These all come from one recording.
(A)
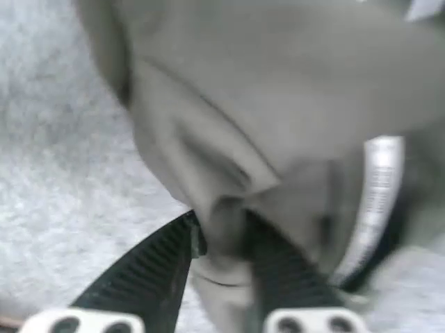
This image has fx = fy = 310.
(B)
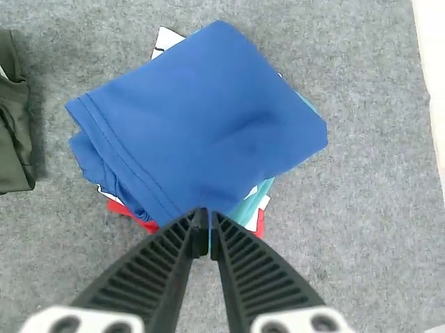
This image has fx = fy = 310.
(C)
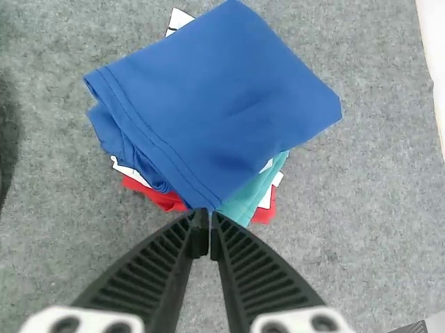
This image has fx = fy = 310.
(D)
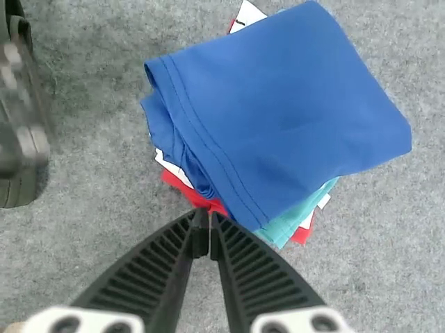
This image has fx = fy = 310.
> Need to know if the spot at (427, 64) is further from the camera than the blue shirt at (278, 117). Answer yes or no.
Yes.
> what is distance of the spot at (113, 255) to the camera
The depth is 271 mm.
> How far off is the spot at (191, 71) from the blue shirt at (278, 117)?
It comes to 71 mm.
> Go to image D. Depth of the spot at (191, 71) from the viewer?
Approximately 225 mm.
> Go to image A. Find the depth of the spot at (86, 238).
It's about 189 mm away.
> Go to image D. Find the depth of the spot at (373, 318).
The camera is 341 mm from the spot at (373, 318).
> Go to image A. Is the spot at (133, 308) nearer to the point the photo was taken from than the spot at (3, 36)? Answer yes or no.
Yes.
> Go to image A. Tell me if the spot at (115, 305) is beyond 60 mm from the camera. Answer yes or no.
Yes.
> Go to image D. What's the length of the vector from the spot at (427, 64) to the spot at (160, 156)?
Somewhere around 322 mm.
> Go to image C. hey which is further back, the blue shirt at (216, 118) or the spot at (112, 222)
The spot at (112, 222) is deeper.
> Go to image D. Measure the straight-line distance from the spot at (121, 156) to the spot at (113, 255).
My estimate is 85 mm.
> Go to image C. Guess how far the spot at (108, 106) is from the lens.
I'd say 233 mm.
